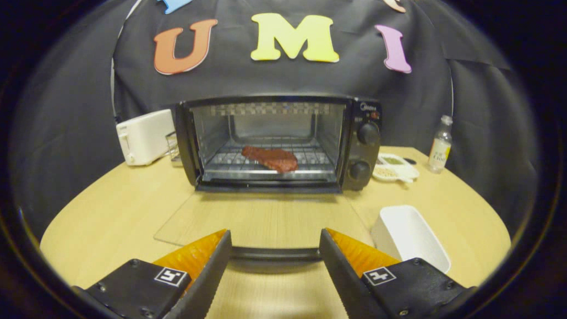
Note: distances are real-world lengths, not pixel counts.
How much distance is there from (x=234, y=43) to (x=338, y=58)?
0.43 meters

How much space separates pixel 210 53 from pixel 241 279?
81.6 cm

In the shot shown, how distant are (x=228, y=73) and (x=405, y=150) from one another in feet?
2.58

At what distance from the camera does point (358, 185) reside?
307mm

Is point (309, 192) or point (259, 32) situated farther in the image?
point (259, 32)

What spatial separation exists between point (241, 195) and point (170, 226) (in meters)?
0.15

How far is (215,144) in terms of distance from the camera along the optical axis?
0.37 meters

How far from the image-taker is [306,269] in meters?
0.17

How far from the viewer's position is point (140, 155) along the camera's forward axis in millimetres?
414

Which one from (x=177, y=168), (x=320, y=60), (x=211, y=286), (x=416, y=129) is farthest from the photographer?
(x=416, y=129)

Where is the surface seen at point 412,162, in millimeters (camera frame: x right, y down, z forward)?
(429, 7, 471)

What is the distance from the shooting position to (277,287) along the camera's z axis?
0.14m

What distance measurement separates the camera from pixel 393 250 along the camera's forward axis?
0.491 feet

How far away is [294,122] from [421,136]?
71.1cm

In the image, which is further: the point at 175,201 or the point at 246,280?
the point at 175,201

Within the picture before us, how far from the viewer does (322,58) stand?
58.8 cm

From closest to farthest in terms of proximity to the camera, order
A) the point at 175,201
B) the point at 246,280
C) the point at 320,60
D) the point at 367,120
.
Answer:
the point at 246,280, the point at 367,120, the point at 175,201, the point at 320,60

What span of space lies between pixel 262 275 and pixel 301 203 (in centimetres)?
16.6

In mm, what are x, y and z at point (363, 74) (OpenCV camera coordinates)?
(335, -409, 601)

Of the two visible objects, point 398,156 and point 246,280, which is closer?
point 246,280

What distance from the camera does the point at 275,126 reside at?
1.632ft

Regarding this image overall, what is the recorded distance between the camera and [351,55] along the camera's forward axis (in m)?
0.57

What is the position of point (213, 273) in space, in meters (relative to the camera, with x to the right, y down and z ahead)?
(-0.043, 0.082, 0.081)
